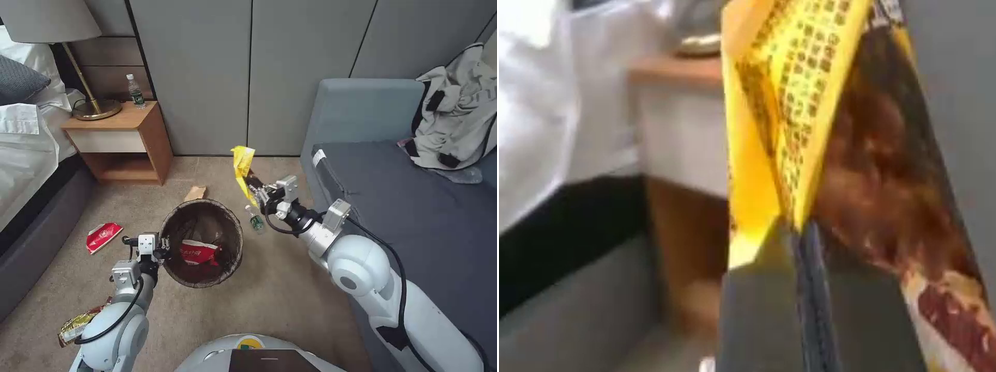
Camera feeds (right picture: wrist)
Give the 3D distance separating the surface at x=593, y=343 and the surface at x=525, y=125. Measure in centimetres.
35.8 centimetres
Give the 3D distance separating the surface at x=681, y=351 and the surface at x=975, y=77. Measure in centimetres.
68.8 centimetres
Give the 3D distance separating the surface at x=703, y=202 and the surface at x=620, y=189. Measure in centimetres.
19.8 centimetres
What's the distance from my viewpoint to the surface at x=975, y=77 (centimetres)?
95.4 centimetres
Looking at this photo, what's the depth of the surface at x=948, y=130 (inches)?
40.1 inches
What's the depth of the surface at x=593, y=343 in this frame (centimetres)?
113.2 centimetres
